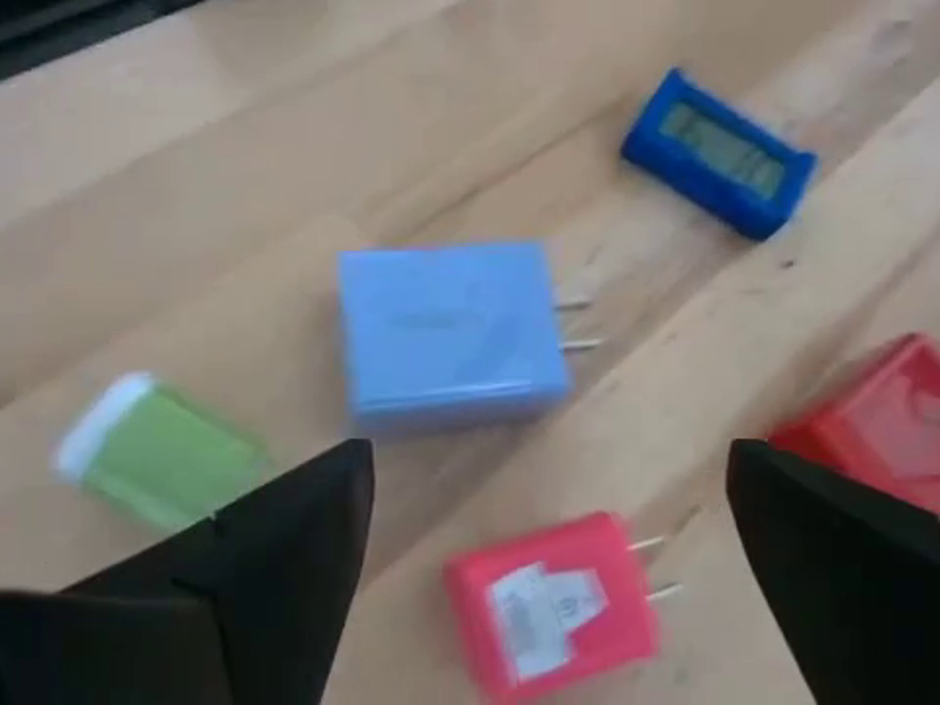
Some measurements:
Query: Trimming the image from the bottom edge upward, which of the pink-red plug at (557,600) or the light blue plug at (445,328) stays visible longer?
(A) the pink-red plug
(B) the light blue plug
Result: (B)
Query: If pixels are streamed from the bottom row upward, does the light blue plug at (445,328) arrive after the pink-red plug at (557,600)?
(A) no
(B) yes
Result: (B)
